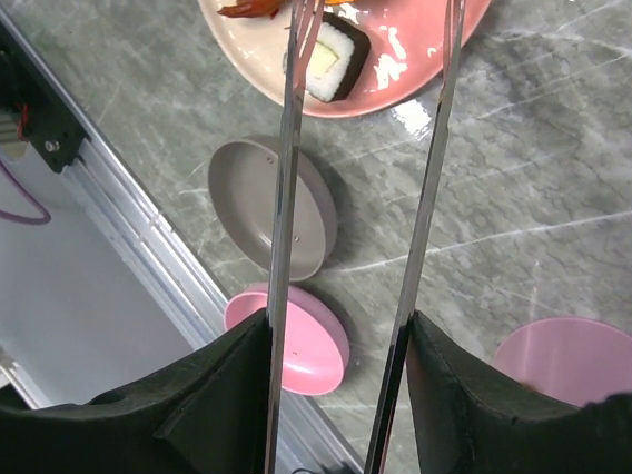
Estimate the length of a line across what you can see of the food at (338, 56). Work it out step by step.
Actual size: about 4.5 cm
Edges: (324, 102), (349, 25)
Apparent size = sqrt((349 - 324)^2 + (102 - 25)^2) = 81 px
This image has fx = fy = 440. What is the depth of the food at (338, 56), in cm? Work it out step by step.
Distance from the camera = focal length * actual size / apparent size = 440 * 4.5 / 81 = 24.4 cm
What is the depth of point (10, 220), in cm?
53.9
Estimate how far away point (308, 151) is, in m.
0.316
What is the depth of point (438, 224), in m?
0.291
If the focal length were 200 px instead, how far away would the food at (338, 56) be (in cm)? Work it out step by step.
Distance from the camera = focal length * actual size / apparent size = 200 * 4.5 / 81 = 11.1 cm
